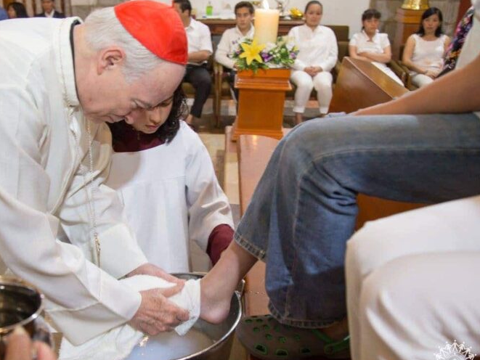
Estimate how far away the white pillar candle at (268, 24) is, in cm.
440.2
